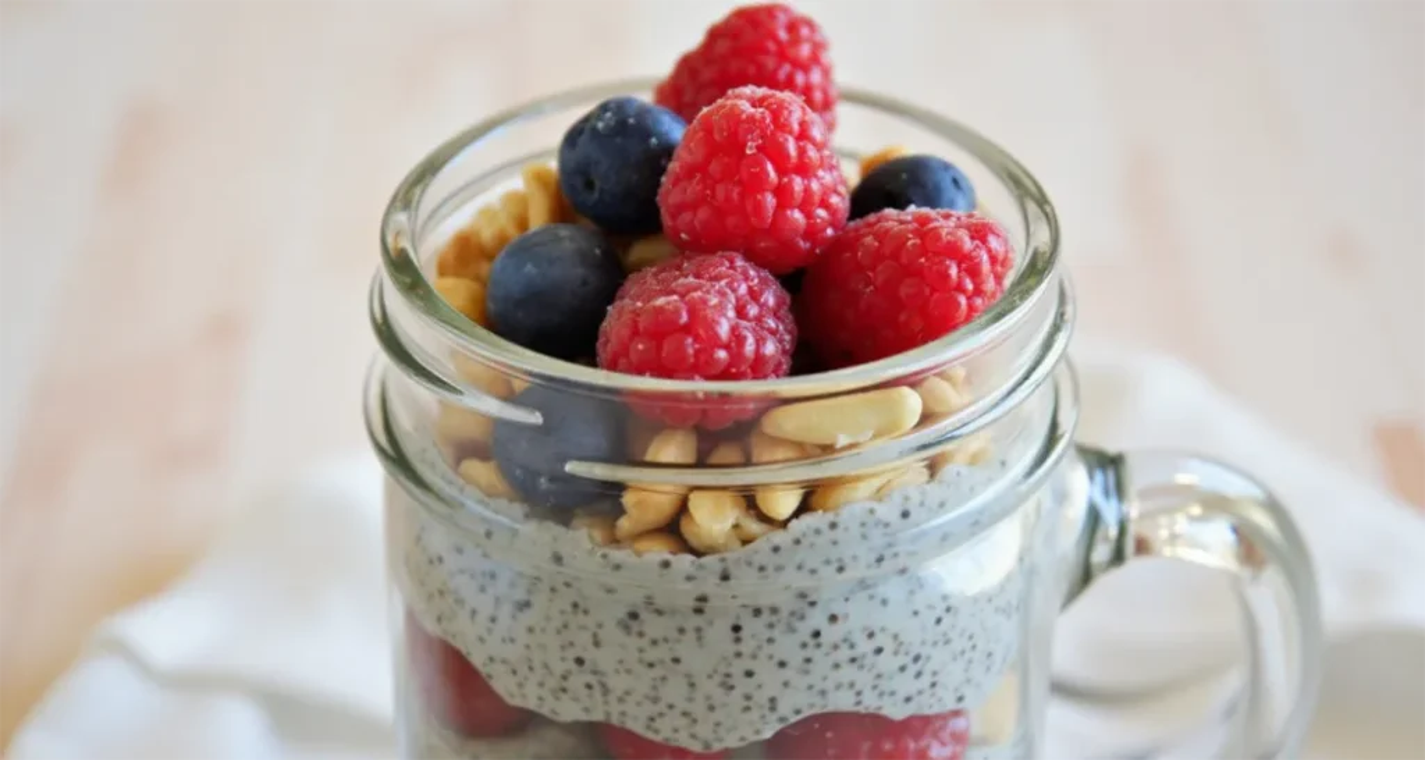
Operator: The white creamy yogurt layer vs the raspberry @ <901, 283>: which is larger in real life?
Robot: the white creamy yogurt layer
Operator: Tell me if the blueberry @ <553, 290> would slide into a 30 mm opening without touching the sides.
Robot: yes
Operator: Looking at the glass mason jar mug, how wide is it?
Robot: about 100 mm
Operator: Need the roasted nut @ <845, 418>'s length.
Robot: about 16 mm
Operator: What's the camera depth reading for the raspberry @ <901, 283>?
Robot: about 239 mm
